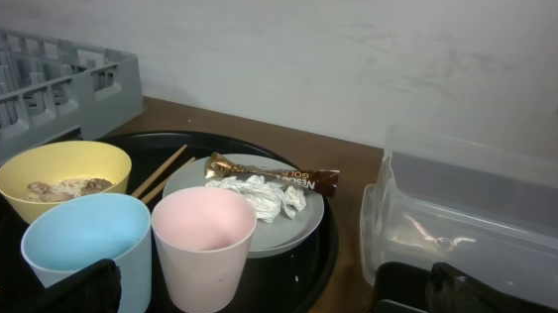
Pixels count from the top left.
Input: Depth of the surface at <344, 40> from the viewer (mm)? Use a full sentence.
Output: Along the camera's viewing axis, the surface at <344, 40> is 548 mm out.
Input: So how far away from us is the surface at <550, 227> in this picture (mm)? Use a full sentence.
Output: The surface at <550, 227> is at a depth of 433 mm.
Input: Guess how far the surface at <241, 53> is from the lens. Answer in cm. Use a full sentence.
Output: The surface at <241, 53> is at a depth of 59.5 cm.
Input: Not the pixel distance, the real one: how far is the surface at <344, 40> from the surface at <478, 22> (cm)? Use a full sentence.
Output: In the real scene, the surface at <344, 40> and the surface at <478, 22> are separated by 20.0 cm, point to point.
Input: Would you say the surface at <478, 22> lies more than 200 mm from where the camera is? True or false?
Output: True.
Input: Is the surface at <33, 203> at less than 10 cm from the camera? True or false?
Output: False.
